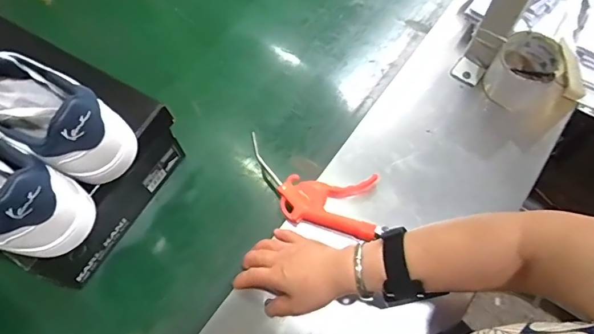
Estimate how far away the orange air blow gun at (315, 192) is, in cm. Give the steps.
Opposite edges: (250, 134), (379, 178)
Actual size ≈ 18.0 cm
Size in the image = √((379 - 250)² + (178 - 134)²) = 136 px
Focal length ≈ 430 px
Depth = focal length × actual size / size in the image = 430 × 18.0 / 136 = 56.9 cm
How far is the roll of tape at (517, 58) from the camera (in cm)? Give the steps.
Opposite edges: (548, 37), (500, 105)
Actual size ≈ 11.9 cm
Size in the image = √((548 - 500)² + (105 - 37)²) = 83 px
Depth = focal length × actual size / size in the image = 430 × 11.9 / 83 = 61.7 cm
